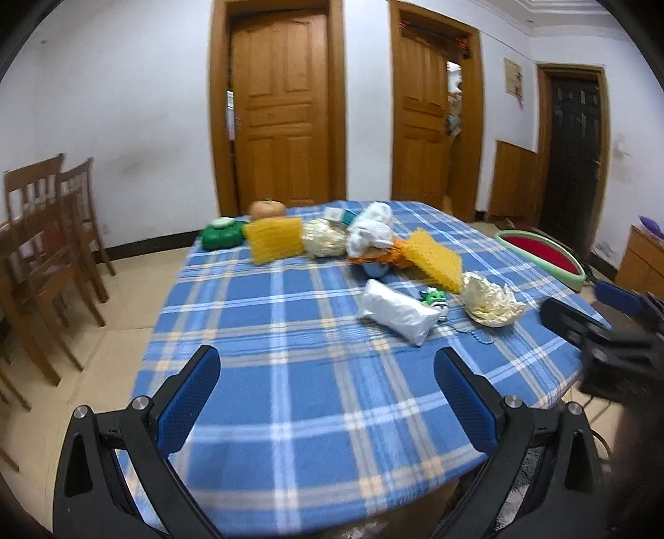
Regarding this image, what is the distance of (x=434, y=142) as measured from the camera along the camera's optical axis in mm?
2097

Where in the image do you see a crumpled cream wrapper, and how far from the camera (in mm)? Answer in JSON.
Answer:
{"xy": [492, 299], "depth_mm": 208}

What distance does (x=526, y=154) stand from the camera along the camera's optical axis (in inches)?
73.65

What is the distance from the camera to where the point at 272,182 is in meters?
1.985

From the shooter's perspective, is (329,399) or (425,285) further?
(425,285)

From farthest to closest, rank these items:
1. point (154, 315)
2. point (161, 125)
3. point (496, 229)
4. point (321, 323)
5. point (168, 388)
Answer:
point (496, 229) > point (161, 125) > point (154, 315) > point (321, 323) > point (168, 388)

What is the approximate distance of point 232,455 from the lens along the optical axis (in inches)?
4.63

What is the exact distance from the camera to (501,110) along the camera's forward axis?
1.650 metres

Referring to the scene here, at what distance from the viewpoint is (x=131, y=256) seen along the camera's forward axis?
65.88 inches

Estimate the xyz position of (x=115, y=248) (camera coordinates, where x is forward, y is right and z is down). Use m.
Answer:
(1.603, -1.825, -0.223)

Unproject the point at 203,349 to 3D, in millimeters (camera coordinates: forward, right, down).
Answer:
(98, -55, 33)

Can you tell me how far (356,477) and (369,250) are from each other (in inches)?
8.87

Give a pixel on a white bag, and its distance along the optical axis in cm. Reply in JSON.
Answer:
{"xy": [372, 228], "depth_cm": 28.5}

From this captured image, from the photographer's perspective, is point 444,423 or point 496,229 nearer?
point 444,423

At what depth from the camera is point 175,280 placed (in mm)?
295

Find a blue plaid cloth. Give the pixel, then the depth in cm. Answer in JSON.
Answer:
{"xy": [291, 353], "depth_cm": 19.7}

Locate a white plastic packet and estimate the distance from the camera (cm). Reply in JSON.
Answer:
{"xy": [396, 311], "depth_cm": 20.7}

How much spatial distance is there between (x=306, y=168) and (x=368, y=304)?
6.327ft

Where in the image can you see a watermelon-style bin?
(544, 257)

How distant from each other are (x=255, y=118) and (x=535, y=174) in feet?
9.594

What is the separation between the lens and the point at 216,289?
279mm

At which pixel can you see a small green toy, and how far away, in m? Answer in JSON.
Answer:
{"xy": [434, 297], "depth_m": 0.239}

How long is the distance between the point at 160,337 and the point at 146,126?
1.907 metres
